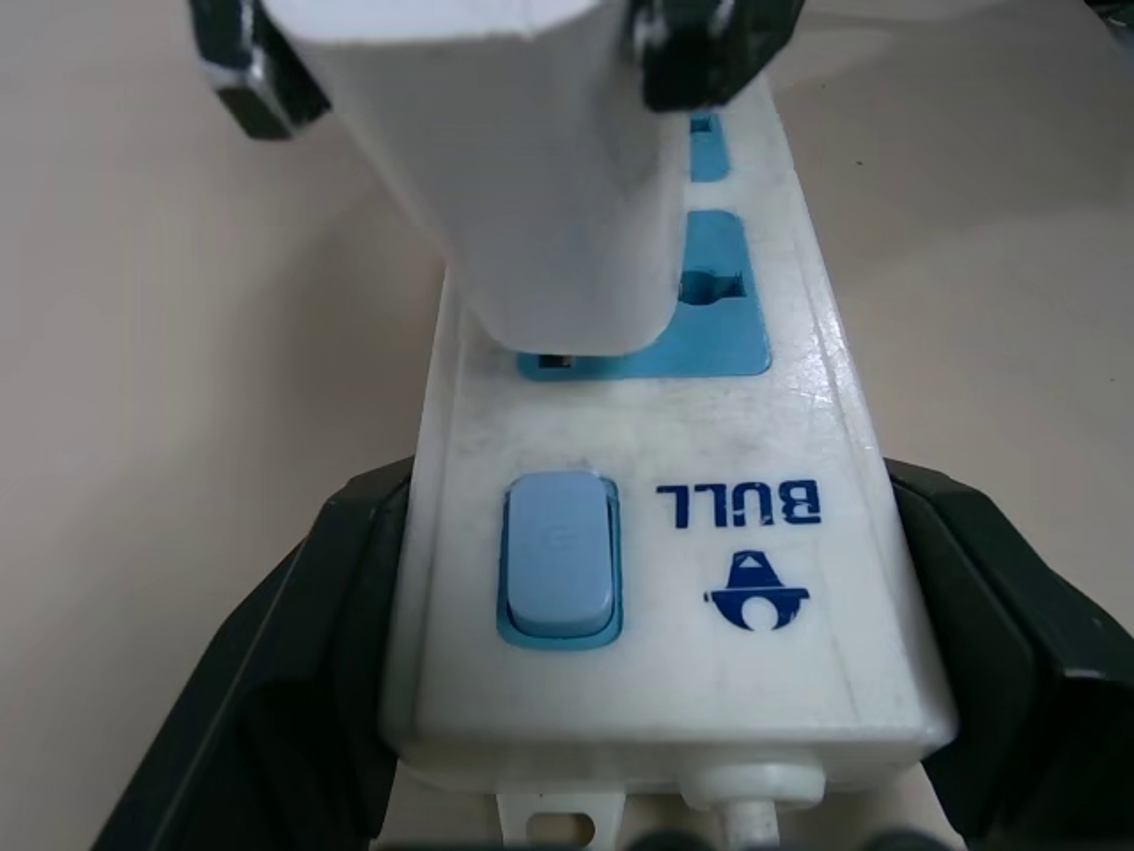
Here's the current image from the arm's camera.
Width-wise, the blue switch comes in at 1.2 centimeters.
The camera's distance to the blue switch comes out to 7.5 centimeters.
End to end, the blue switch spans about 1.8 centimeters.
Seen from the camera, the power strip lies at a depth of 7.9 centimeters.
